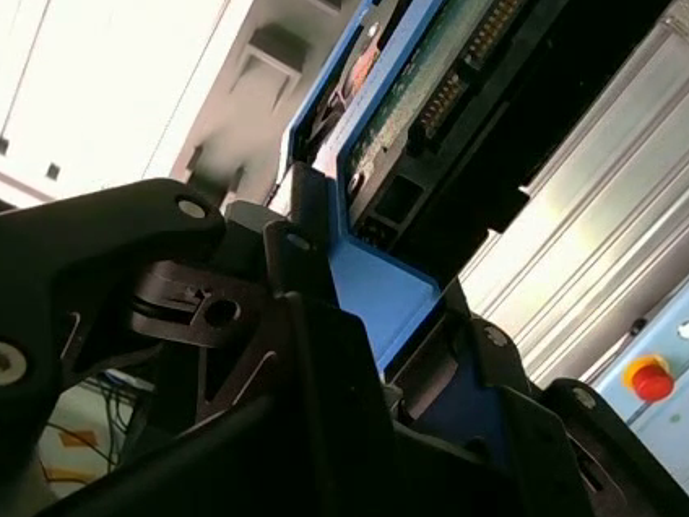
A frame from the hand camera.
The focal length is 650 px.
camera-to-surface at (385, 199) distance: 13.0 centimeters
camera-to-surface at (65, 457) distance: 154.4 centimeters
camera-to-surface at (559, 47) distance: 11.4 centimeters
